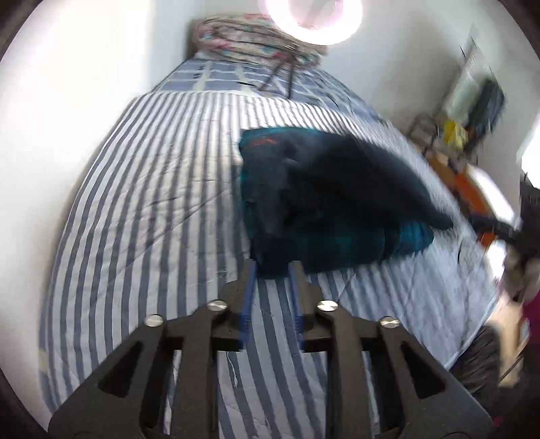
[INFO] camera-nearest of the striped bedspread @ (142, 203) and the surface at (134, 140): the striped bedspread @ (142, 203)
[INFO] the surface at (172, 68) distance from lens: 25.6 inches
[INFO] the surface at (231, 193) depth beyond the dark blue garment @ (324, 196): 2.8 inches
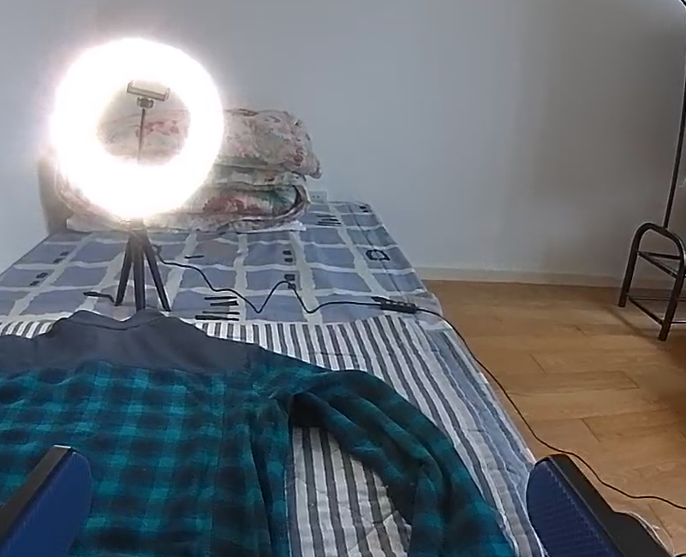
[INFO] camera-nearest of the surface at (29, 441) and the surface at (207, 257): the surface at (29, 441)
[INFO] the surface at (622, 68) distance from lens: 75.6 inches
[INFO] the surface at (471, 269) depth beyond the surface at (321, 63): 11.9 inches
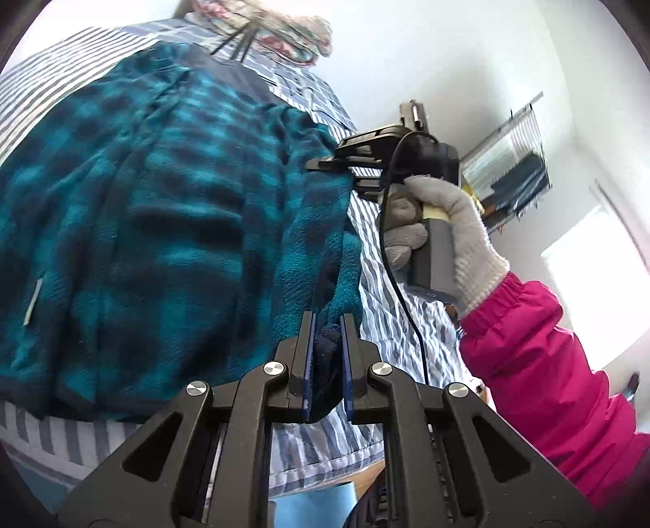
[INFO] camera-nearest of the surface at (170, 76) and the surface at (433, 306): the surface at (170, 76)
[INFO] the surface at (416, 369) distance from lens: 11.7 inches
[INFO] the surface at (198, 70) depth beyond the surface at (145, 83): 4.2 inches
